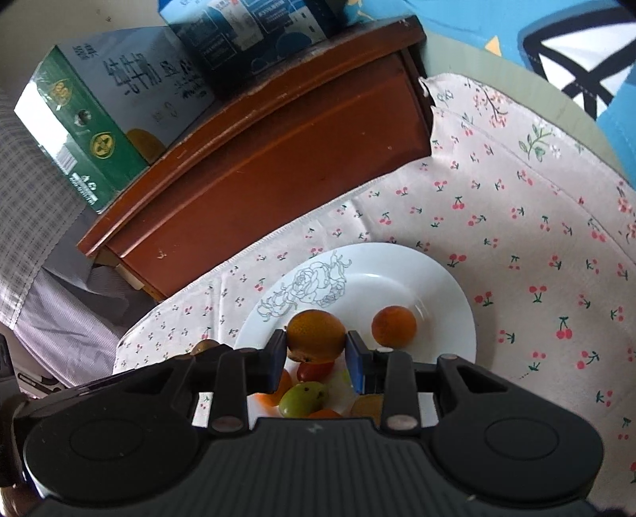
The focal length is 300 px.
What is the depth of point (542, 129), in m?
0.13
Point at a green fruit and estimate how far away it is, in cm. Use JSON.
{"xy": [303, 397], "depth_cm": 18.5}
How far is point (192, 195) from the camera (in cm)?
30.9
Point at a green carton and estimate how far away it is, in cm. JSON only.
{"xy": [80, 131], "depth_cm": 21.6}
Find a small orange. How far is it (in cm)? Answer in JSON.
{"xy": [393, 325], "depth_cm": 18.6}
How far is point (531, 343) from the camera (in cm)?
15.1
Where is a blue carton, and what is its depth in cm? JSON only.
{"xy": [254, 28], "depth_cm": 35.2}
